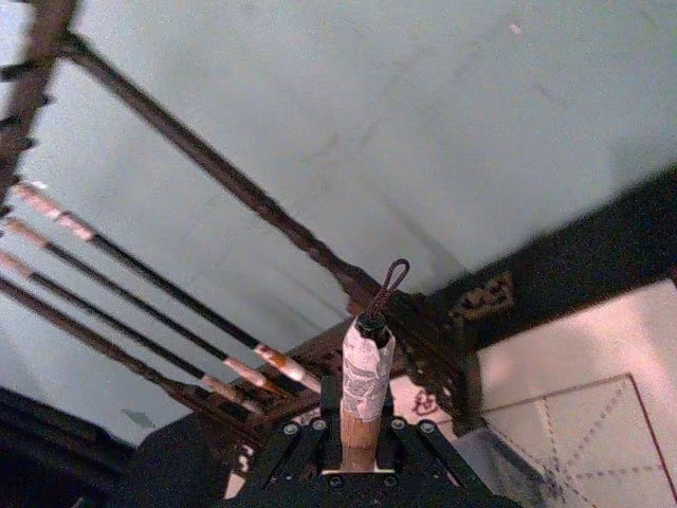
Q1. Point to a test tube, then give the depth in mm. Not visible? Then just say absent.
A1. absent

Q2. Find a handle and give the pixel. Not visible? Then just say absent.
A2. (360, 406)

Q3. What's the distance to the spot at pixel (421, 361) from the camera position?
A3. about 277 mm

